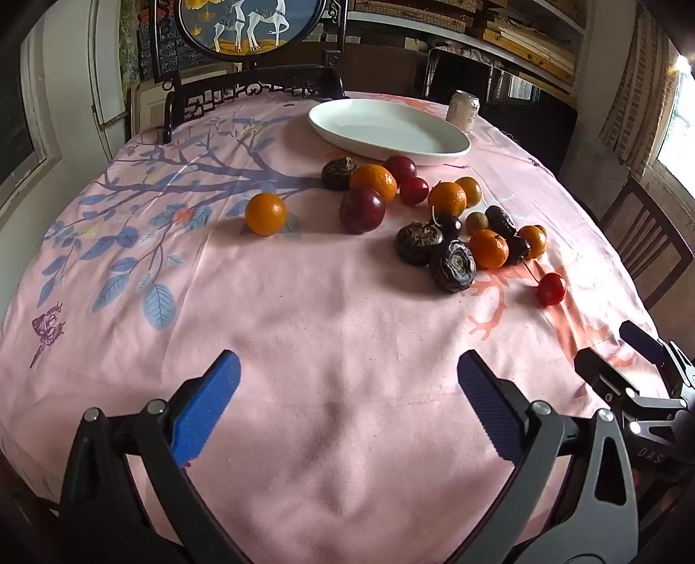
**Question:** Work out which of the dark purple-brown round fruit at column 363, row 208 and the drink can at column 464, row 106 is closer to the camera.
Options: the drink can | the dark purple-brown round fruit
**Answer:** the dark purple-brown round fruit

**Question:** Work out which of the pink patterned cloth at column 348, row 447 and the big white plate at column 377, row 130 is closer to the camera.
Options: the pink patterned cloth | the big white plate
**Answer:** the pink patterned cloth

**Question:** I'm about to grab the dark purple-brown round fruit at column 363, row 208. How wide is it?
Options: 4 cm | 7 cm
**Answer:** 4 cm

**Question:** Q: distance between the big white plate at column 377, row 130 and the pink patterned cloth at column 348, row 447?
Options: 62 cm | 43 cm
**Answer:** 43 cm

